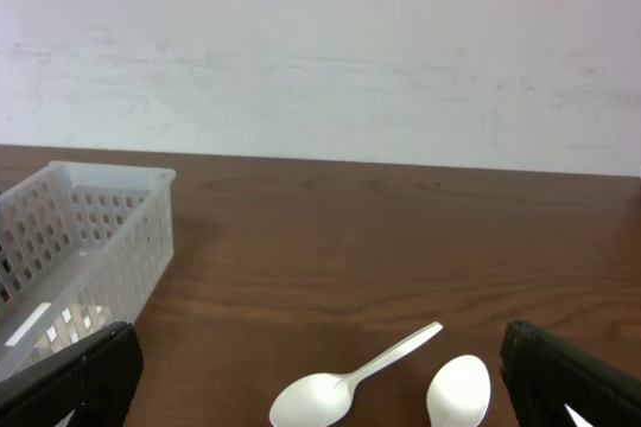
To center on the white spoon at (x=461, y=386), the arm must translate right.
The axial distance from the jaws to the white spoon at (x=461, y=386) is one hundred twenty-four millimetres.
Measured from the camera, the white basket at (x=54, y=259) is three hundred sixty-three millimetres away.
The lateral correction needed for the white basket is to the left.
